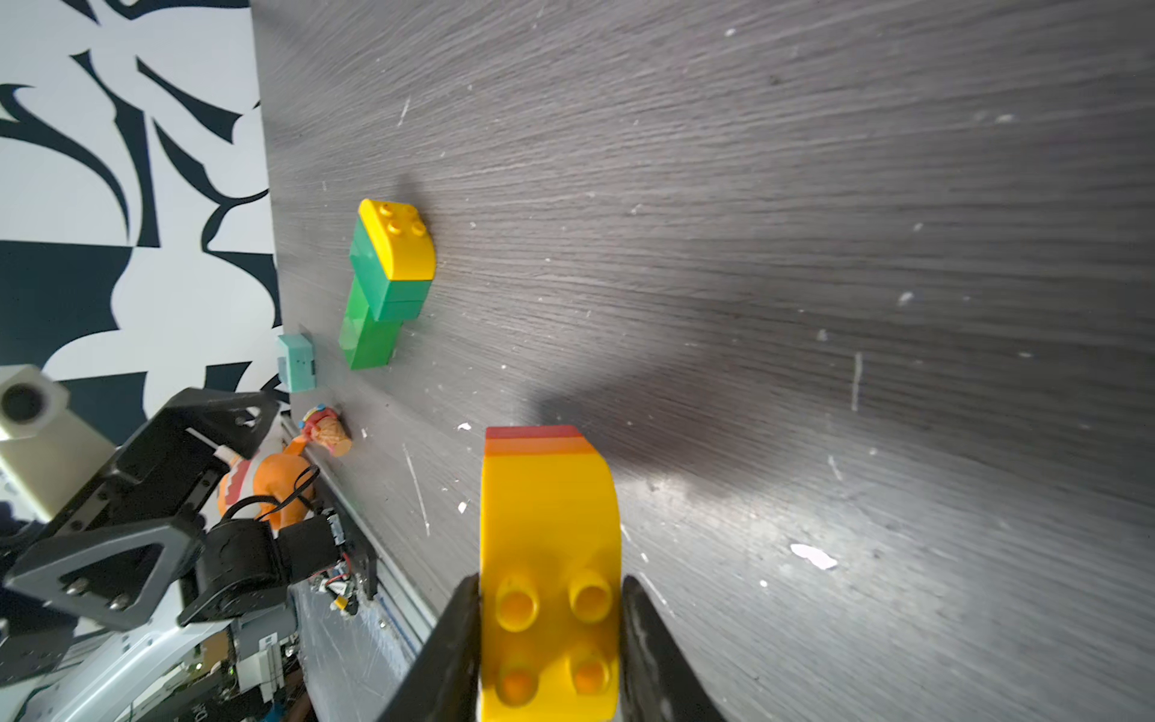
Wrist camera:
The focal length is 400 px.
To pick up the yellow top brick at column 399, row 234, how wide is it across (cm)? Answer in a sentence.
The estimated width of the yellow top brick at column 399, row 234 is 3.6 cm.
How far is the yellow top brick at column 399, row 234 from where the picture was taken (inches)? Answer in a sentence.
The camera sees the yellow top brick at column 399, row 234 at a depth of 10.6 in.
